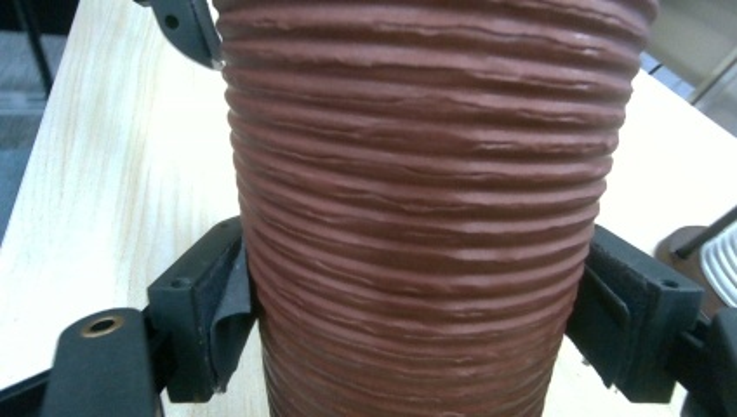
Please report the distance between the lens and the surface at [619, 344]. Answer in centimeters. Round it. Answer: 6
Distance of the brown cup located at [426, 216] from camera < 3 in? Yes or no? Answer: Yes.
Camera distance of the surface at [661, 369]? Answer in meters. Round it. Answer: 0.06
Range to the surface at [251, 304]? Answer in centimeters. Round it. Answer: 7
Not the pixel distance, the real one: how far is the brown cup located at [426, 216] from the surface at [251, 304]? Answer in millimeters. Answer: 38
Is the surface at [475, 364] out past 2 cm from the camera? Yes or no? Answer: Yes.
